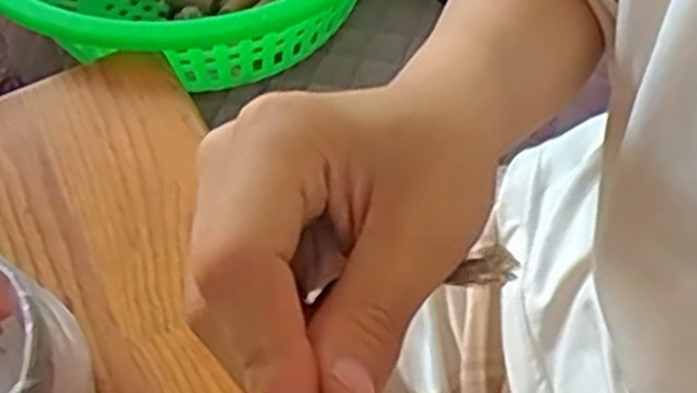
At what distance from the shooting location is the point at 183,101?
1.617 ft

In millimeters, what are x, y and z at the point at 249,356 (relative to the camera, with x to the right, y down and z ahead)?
(-19, 31, 170)

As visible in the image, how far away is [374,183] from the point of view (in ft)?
0.635

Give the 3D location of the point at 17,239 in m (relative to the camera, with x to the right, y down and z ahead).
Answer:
(-0.172, 0.021, 0.446)

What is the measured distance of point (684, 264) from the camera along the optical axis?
296 mm

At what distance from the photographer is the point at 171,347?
1.353 feet

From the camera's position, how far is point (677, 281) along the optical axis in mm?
299

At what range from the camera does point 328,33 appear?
608 mm

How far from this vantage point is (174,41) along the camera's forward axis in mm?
502

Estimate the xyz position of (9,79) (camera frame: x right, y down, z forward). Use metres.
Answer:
(-0.276, -0.096, 0.687)

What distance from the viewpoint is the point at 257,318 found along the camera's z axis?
0.546 ft

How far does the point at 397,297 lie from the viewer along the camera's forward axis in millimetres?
186
